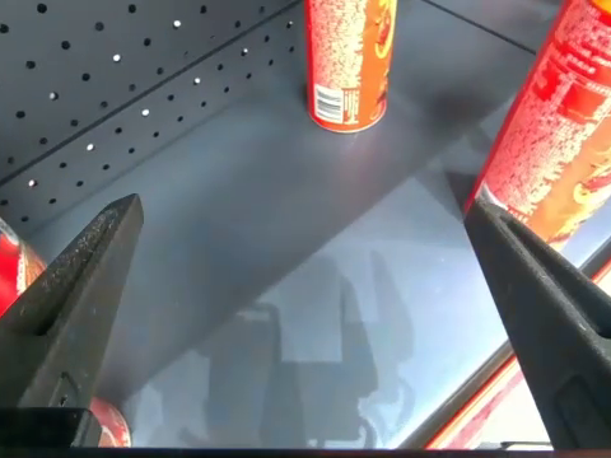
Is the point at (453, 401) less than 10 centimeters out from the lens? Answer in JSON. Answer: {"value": false}
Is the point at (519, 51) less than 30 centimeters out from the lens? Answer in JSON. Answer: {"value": false}
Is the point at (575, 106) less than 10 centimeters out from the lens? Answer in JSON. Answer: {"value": false}
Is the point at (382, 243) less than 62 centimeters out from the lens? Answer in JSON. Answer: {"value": true}
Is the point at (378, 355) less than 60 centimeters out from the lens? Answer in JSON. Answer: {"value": true}
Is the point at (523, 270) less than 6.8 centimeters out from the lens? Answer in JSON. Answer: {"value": false}
